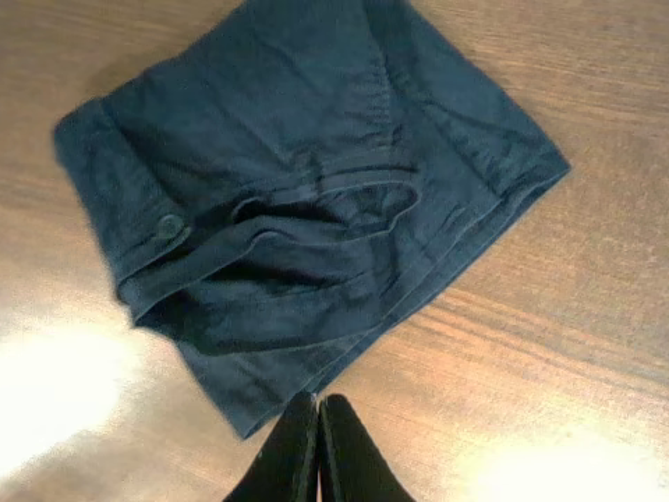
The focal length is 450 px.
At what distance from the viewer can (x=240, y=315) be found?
0.344 m

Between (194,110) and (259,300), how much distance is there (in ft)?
0.527

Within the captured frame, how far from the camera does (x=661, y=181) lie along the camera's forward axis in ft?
1.017

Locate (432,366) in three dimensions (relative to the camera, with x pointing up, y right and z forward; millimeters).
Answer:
(-84, 71, 332)

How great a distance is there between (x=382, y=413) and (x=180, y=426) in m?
0.168

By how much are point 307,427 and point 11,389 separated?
45.3 cm

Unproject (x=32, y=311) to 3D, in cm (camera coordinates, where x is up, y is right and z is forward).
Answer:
(-5.6, -27.9, 40.5)

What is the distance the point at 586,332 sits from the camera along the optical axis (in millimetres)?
314

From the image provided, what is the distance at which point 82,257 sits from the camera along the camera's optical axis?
1.304 ft

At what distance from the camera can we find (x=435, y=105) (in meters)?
0.343

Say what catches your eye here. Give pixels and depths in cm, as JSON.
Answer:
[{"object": "small round button", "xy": [167, 227], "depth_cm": 32.8}, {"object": "shorts", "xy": [293, 209], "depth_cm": 34.4}]

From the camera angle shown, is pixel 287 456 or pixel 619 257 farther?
pixel 619 257

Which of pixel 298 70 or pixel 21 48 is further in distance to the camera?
pixel 21 48

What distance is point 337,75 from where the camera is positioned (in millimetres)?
356

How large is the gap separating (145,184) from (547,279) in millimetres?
300

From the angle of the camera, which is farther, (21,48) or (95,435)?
(21,48)

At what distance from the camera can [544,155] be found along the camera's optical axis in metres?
0.325

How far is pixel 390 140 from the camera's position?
0.346m
